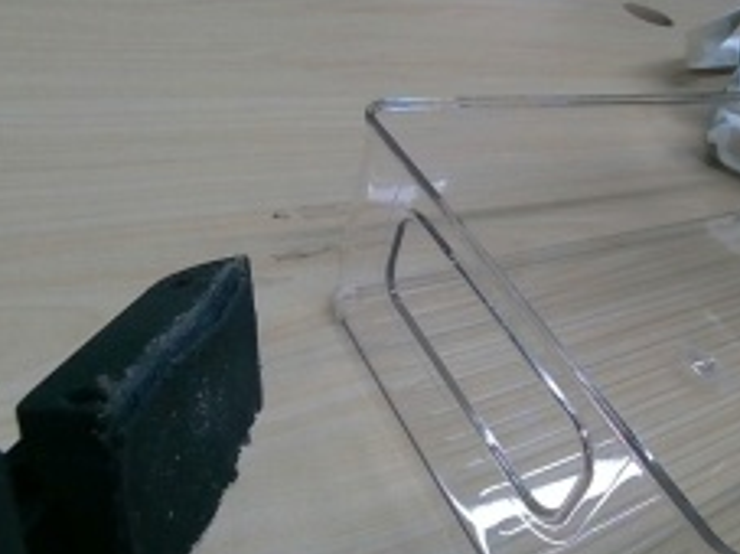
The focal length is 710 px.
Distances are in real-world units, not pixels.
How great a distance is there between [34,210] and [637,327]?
233 mm

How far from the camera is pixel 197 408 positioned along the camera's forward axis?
0.080 m

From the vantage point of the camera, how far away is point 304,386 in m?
0.232

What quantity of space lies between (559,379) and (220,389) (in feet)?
0.286

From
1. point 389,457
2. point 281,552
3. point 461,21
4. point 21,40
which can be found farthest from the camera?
point 461,21

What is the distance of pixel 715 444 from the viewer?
0.242 m

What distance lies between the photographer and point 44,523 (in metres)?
0.067

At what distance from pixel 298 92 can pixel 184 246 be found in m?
0.132

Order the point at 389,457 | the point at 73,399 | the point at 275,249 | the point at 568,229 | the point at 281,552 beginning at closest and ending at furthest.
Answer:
1. the point at 73,399
2. the point at 281,552
3. the point at 389,457
4. the point at 275,249
5. the point at 568,229

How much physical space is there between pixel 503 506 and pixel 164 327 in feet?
0.523

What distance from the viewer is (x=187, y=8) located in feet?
1.353

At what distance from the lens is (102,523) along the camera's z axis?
69 mm

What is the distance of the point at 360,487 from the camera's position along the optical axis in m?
0.208

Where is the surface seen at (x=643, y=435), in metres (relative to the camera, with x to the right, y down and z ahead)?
(0.097, 0.056, 0.240)

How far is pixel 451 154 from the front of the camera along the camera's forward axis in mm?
267

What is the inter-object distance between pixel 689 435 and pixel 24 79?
31.1 cm

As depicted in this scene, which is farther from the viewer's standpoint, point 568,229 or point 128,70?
point 128,70

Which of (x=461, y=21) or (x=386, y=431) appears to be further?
(x=461, y=21)

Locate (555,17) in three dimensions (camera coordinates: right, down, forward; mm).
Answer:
(149, -209, 544)

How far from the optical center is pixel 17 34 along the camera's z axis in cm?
35.4

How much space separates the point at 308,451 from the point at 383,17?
0.336m

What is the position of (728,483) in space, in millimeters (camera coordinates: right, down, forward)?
(123, 72, 230)

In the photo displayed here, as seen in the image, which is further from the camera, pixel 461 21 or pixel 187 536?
pixel 461 21
